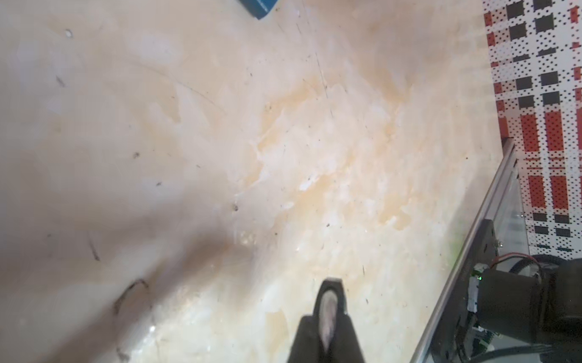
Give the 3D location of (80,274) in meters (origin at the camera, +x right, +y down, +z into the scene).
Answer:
(-0.068, 0.028, 0.104)

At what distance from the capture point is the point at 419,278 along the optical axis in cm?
25.5

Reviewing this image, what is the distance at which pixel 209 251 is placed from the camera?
0.131 m

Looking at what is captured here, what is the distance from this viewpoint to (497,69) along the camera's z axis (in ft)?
1.456

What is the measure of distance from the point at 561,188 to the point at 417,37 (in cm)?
44.9

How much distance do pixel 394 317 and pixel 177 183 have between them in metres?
0.196

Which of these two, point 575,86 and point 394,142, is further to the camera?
point 575,86

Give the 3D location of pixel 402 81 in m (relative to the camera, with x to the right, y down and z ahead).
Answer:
(0.095, -0.080, 0.231)

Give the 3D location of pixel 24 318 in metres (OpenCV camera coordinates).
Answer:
(-0.078, 0.038, 0.097)

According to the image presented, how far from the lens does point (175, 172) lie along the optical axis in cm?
12.2

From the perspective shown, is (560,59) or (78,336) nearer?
(78,336)

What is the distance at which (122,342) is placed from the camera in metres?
0.112

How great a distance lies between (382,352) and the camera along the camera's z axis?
0.218m

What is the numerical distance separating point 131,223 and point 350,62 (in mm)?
152

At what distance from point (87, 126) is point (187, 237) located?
0.051m

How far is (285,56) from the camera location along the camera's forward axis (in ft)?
0.504

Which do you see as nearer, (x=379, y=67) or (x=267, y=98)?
(x=267, y=98)

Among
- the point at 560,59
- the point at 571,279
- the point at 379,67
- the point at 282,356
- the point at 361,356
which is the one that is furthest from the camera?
the point at 560,59

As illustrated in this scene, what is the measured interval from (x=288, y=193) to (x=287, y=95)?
0.050m

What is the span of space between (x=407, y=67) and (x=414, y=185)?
0.097m

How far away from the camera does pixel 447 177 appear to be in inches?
11.52

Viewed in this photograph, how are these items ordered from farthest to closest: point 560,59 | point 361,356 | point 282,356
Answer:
1. point 560,59
2. point 282,356
3. point 361,356

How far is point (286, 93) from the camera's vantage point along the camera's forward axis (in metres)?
0.155
